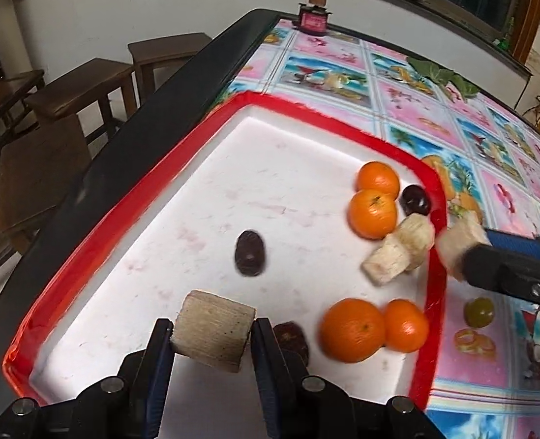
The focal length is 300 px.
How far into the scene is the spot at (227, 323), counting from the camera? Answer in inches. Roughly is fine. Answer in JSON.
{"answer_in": 4}
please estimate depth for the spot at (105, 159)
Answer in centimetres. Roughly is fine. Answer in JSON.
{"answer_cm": 23}
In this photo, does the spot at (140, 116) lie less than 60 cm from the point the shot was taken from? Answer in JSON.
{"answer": true}
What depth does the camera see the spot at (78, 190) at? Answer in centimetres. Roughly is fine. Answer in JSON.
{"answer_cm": 21}
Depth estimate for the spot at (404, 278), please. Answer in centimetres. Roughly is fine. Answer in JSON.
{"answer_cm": 20}
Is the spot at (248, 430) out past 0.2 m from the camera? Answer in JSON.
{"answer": false}
